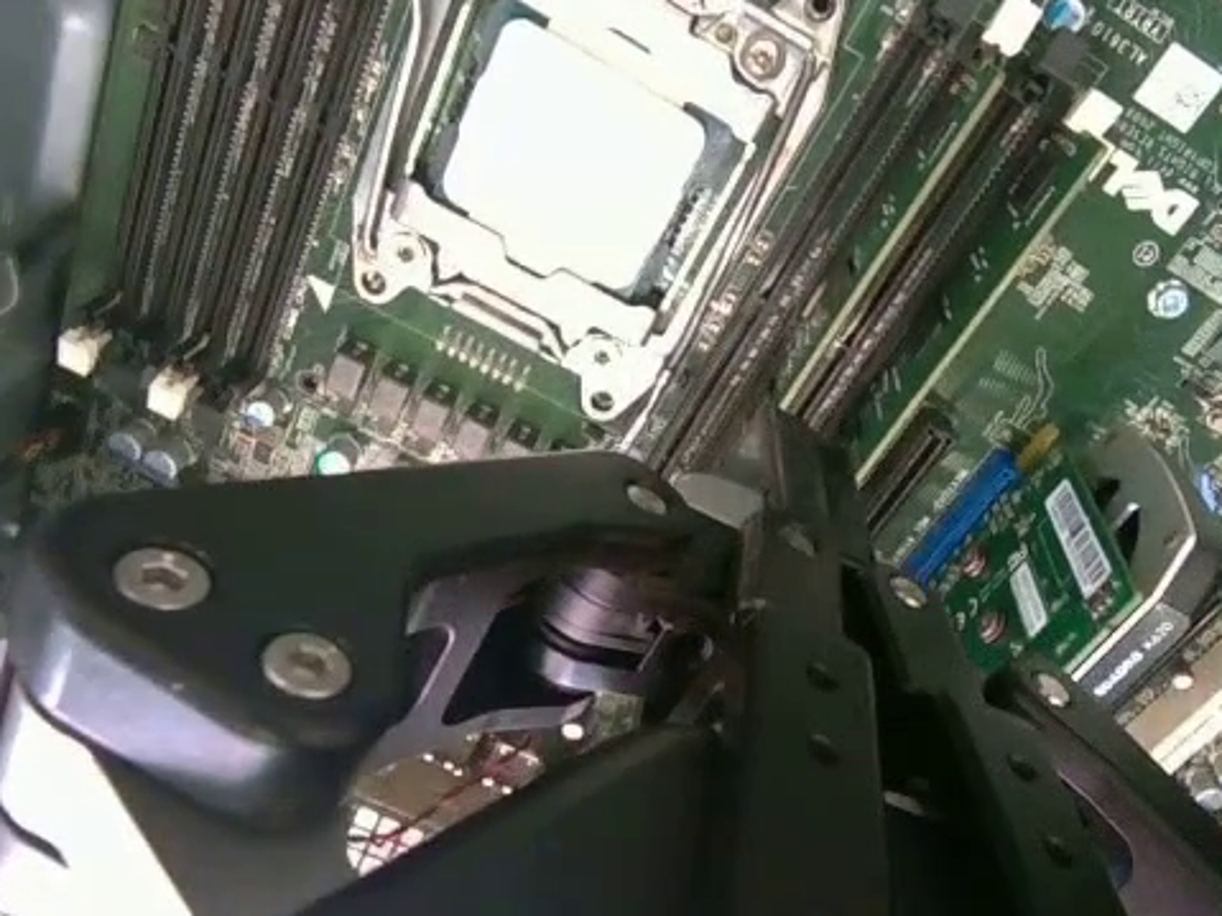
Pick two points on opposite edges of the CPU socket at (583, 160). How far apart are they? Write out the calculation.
Actual size ≈ 7.8 cm
Endpoints: (384, 101), (761, 213)
Apparent size = √((761 − 384)² + (213 − 101)²) = 393 px
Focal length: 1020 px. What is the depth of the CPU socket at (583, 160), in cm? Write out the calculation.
Distance = focal length × actual size / apparent size = 1020 × 7.8 / 393 = 20.2 cm
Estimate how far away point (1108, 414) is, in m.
0.226
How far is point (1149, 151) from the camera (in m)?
0.196
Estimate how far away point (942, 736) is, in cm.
10.2
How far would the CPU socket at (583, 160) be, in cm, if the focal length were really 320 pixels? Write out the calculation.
Distance = focal length × actual size / apparent size = 320 × 7.8 / 393 = 6.4 cm
